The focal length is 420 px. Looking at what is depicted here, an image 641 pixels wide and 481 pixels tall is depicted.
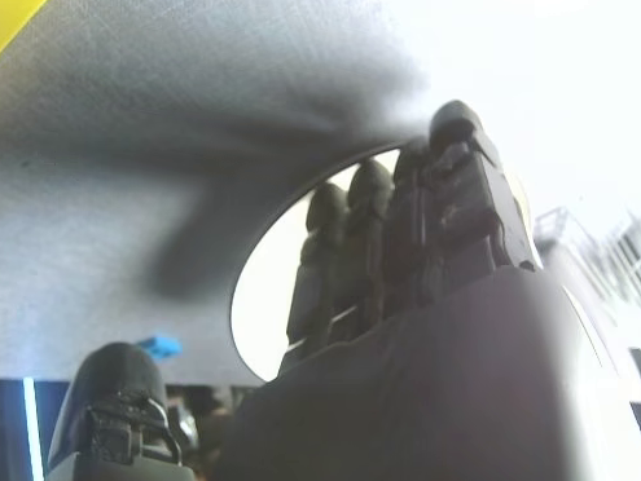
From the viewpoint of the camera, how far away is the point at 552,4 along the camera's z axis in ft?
0.544

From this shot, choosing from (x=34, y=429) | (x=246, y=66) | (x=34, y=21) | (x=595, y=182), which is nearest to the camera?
(x=34, y=21)

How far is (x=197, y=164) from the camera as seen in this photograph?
0.173m

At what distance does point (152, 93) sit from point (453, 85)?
0.122 metres

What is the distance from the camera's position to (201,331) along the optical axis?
1.184ft

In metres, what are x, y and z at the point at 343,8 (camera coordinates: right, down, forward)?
(0.007, -0.070, 0.135)

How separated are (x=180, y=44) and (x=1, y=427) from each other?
57.6 centimetres

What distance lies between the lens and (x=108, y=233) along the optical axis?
0.629 feet

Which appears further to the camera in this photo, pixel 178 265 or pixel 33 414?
pixel 33 414

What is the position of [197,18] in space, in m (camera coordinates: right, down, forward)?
(-0.034, -0.060, 0.120)

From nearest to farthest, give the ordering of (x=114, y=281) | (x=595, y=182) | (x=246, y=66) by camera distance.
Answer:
(x=246, y=66) < (x=114, y=281) < (x=595, y=182)

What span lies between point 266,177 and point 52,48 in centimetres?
9.7

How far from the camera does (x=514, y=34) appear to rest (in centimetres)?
17.3

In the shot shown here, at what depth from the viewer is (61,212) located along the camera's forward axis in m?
0.168

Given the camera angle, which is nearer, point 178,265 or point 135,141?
point 135,141

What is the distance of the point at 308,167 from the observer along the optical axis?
0.201m

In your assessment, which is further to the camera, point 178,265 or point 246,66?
point 178,265

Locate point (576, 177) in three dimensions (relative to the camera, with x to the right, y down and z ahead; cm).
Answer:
(19.5, -4.7, 33.1)

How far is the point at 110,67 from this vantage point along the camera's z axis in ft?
0.403

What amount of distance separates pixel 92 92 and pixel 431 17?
0.112 m

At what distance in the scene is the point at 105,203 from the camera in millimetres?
173

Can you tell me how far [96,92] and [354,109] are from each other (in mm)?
94

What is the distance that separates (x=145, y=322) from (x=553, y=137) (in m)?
0.293
